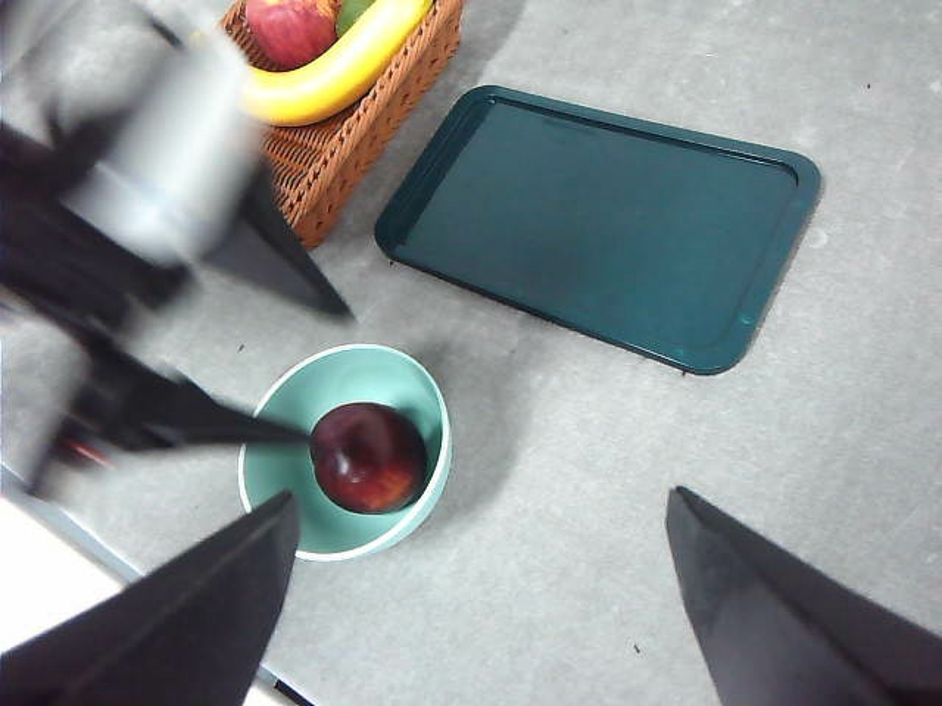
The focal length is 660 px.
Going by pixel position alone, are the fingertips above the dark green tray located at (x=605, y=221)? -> No
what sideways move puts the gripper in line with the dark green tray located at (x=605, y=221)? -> Right: 8.1 cm
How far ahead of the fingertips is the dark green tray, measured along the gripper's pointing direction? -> Roughly 33.6 cm
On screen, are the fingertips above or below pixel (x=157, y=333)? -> Below
